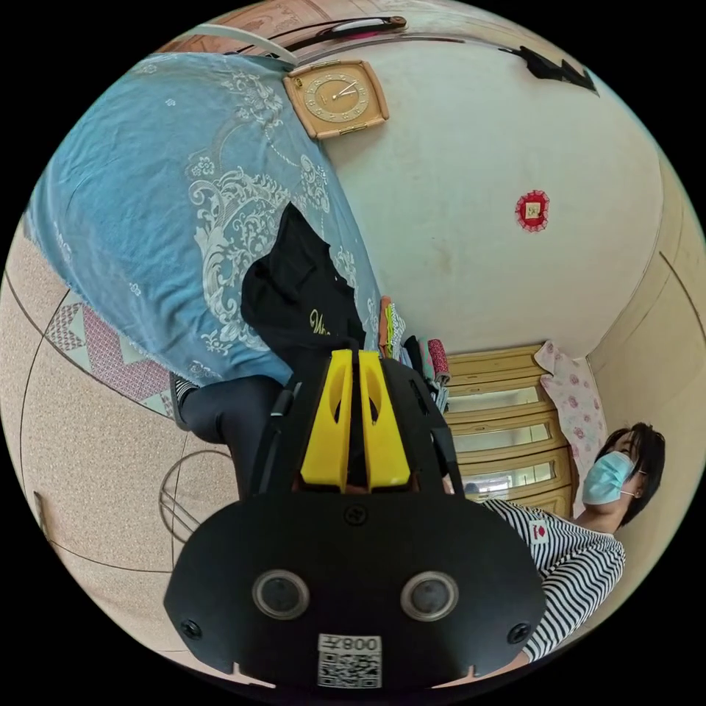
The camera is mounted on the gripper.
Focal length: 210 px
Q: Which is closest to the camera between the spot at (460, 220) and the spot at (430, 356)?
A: The spot at (460, 220) is closer.
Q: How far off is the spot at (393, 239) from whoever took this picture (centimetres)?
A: Estimated at 113.4 cm.
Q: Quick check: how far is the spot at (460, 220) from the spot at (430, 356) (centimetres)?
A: About 105.5 cm apart.
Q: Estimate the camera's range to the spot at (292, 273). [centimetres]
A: Estimated at 43.6 cm.
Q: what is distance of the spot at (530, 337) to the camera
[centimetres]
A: 175.1 cm, roughly.
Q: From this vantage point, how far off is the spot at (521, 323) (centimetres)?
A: Estimated at 160.4 cm.
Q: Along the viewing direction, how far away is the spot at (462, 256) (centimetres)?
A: Roughly 116.8 cm.
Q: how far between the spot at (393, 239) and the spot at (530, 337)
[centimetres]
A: 185.0 cm
